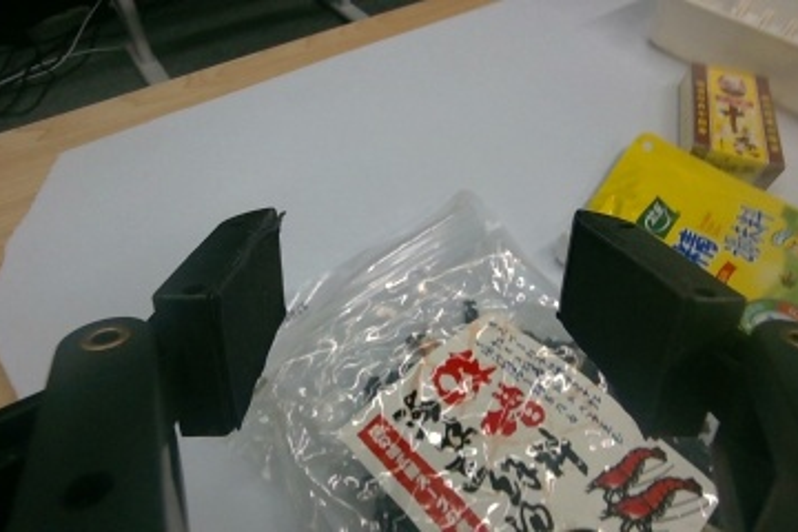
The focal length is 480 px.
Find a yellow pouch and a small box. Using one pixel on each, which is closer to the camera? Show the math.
Yellow pouch: pixel (741, 238), depth ~ 28.9 cm
Small box: pixel (732, 118), depth ~ 35.1 cm
Comparison: 28.9 < 35.1
Answer: yellow pouch
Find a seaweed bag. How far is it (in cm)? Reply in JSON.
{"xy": [455, 389], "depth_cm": 21.1}
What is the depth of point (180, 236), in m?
0.284
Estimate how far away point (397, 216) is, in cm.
30.4
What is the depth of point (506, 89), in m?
0.401
